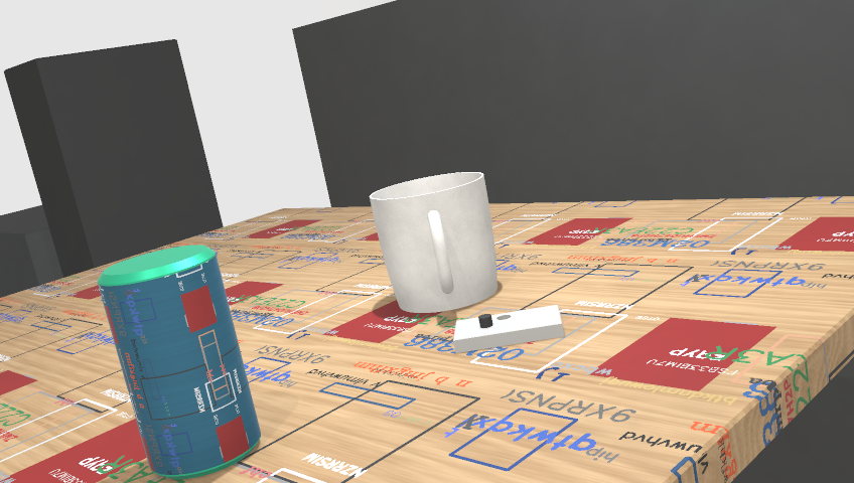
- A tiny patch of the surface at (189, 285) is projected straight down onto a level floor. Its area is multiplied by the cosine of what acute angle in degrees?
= 90
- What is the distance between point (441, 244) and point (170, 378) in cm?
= 25
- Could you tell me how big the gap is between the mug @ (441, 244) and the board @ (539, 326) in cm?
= 4
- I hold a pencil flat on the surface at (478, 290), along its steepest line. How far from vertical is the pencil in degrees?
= 8
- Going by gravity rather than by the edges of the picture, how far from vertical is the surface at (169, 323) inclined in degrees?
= 0
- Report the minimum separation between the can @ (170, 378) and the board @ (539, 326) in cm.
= 15
